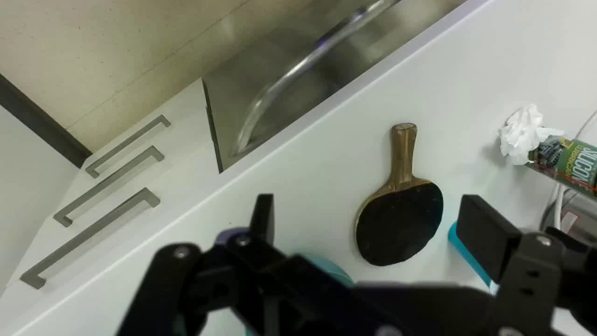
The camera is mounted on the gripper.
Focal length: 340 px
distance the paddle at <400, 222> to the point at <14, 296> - 25.8 in.
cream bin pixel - Not in frame.
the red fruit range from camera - Red fruit not visible.
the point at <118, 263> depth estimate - 17.1 in.
